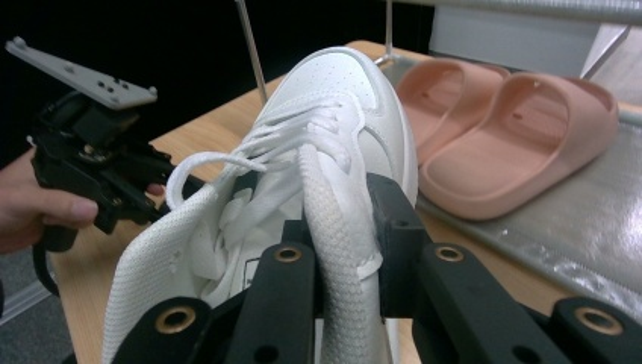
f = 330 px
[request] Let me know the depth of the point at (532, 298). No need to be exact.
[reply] 10 inches
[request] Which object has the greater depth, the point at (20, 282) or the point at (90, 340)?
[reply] The point at (20, 282)
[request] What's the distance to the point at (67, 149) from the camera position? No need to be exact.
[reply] 9 inches
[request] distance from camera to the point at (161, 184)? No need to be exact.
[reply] 12 inches
